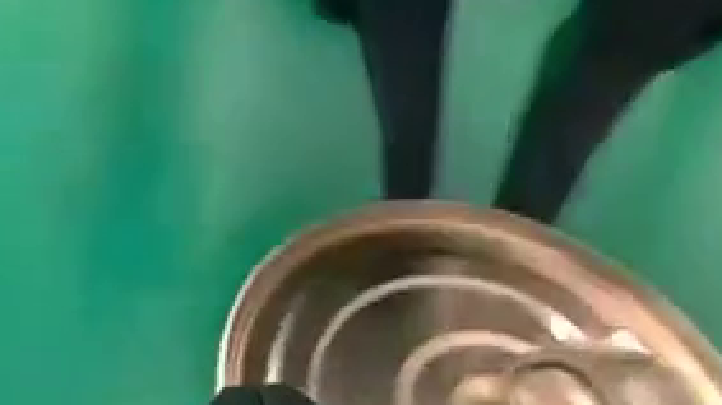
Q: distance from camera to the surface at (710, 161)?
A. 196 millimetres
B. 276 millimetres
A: B.
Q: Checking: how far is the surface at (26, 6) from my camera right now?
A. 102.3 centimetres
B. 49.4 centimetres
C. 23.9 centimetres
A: C.
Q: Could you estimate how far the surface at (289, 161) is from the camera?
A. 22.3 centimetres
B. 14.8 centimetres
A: A.
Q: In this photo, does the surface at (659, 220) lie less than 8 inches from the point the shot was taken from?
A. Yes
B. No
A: B.
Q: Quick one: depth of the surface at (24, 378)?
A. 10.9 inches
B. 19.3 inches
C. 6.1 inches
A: C.
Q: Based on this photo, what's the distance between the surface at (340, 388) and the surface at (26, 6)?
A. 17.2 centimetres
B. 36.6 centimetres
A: A.
